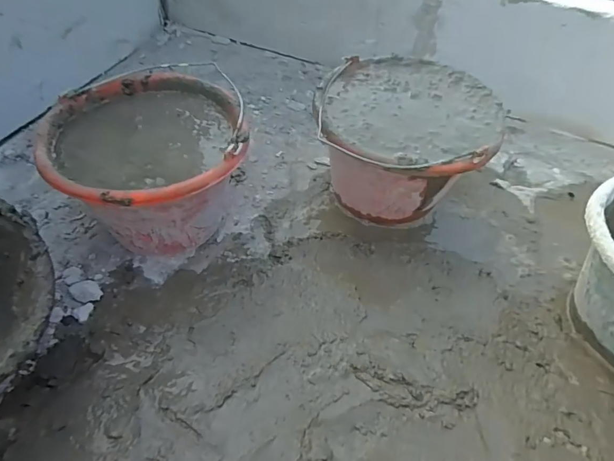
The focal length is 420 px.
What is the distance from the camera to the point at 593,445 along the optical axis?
0.432 m

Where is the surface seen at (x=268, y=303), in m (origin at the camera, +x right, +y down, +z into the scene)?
(-0.049, 0.091, 0.517)

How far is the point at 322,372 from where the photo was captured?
0.460m

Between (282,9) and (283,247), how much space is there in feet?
1.890

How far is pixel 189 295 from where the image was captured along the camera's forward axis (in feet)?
1.702

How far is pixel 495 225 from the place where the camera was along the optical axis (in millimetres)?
639

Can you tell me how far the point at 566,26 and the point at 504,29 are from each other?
92mm

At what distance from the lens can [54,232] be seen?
58.3 centimetres

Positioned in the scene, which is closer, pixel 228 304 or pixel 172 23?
pixel 228 304

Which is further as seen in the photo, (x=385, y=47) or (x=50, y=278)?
(x=385, y=47)

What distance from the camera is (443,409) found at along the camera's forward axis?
17.33 inches

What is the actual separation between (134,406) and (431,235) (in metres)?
0.444

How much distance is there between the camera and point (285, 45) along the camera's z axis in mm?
943

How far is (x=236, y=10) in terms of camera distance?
0.926 m

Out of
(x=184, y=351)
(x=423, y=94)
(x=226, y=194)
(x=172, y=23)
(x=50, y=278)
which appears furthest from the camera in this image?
(x=172, y=23)

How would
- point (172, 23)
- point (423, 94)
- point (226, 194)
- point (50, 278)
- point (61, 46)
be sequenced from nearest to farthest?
point (50, 278), point (423, 94), point (226, 194), point (61, 46), point (172, 23)

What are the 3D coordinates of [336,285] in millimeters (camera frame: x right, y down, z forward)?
(37, 71, 541)

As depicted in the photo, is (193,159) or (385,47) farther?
(385,47)

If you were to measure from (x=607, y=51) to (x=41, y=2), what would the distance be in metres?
0.950

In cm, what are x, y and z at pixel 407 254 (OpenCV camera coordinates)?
(13.9, 3.3, 58.2)

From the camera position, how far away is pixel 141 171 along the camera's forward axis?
467mm

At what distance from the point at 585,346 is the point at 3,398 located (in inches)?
25.87

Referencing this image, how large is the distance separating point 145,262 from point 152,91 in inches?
9.39
